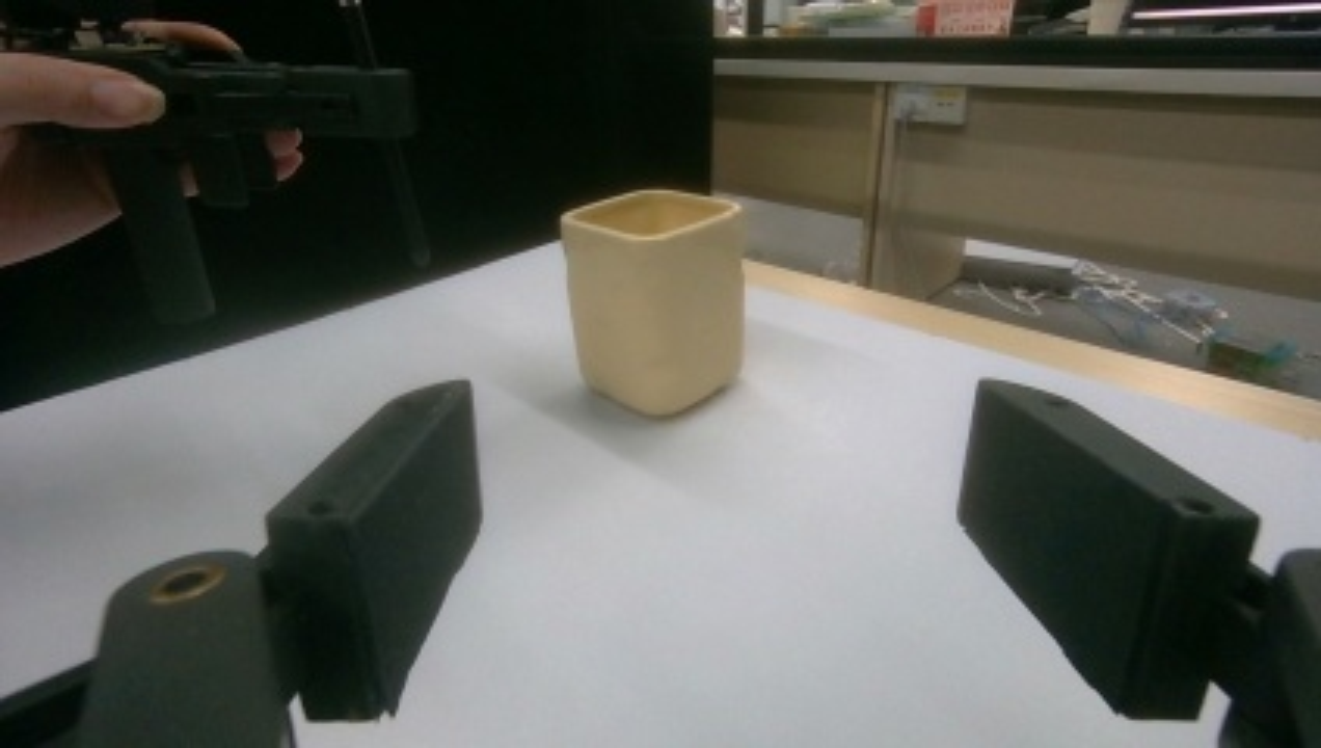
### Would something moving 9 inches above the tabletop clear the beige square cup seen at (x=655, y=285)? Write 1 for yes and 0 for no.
1

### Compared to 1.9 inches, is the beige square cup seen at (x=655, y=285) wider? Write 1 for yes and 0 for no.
1

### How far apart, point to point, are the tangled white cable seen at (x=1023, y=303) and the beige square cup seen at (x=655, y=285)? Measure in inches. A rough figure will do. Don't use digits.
eighty-three inches

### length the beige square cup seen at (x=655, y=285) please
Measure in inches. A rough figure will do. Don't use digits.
six inches

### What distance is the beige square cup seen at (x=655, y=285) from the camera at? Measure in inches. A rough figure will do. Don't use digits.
fourteen inches

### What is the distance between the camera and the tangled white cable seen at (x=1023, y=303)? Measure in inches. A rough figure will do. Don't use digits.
eighty-three inches

